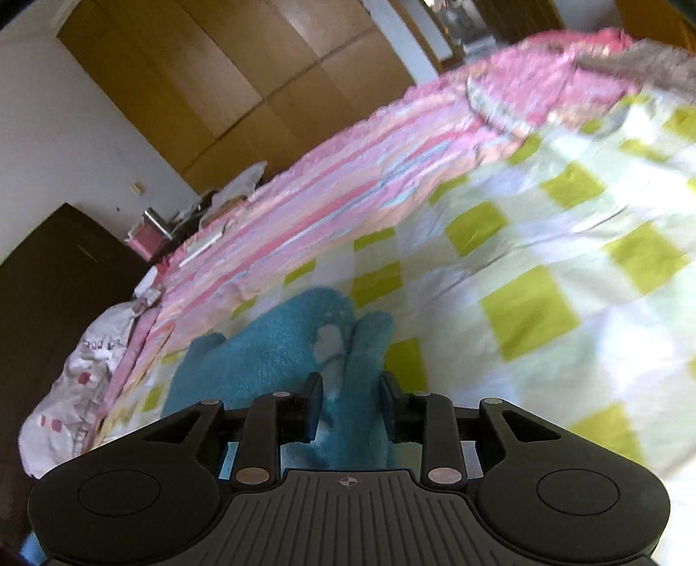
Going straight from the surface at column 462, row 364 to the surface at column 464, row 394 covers 22 mm.
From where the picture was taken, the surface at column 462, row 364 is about 203 mm away.
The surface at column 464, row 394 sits 188 mm from the camera.
